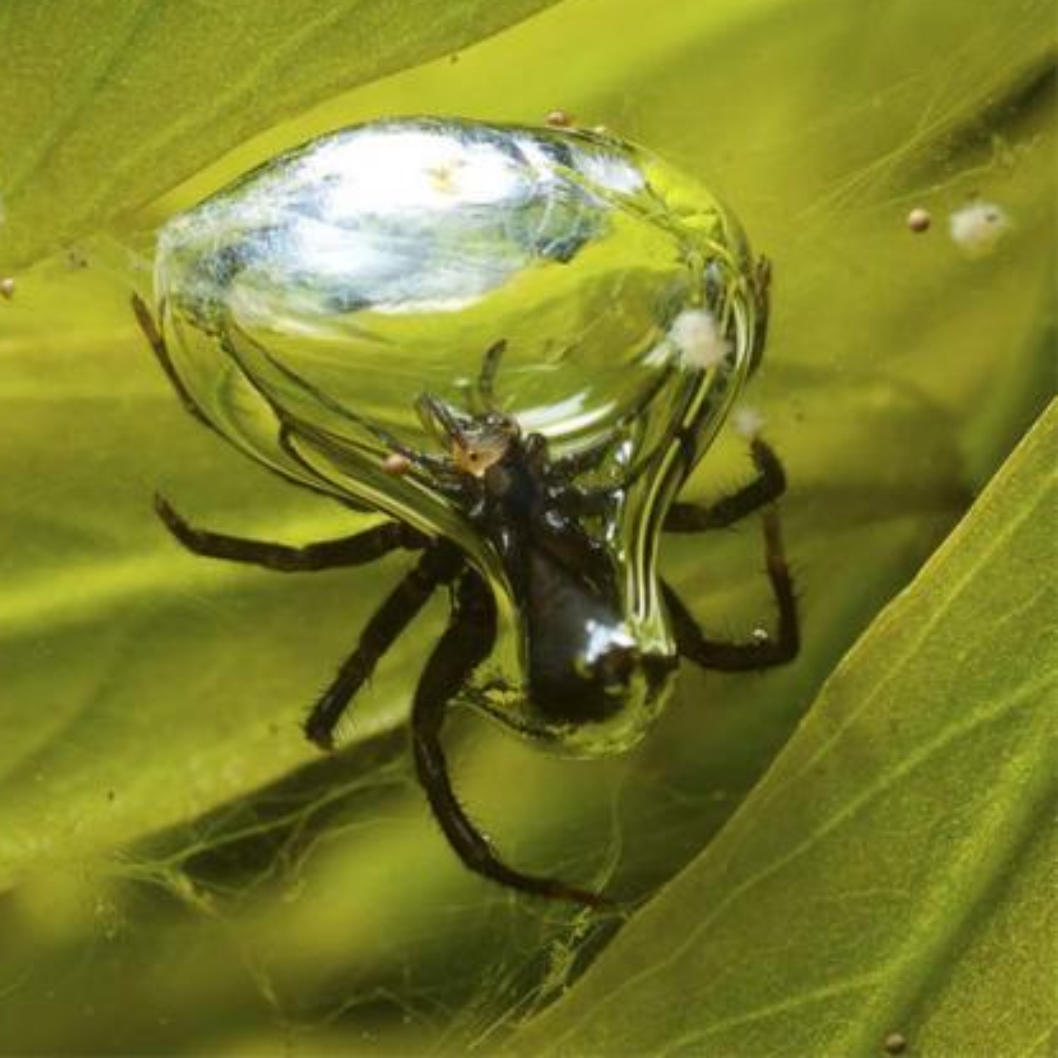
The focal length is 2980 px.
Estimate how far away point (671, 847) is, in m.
0.109
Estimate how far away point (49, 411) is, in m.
0.110
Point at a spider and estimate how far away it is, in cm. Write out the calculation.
Position in the image: (536, 572)
Edges: (159, 495), (791, 659)
Size in the image = √((791 − 159)² + (659 − 495)²) = 653 px
Physical size ≈ 2.3 cm
Depth = focal length × physical size ÷ size in the image = 2980 × 2.3 ÷ 653 = 10.5 cm
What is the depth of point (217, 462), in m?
0.109
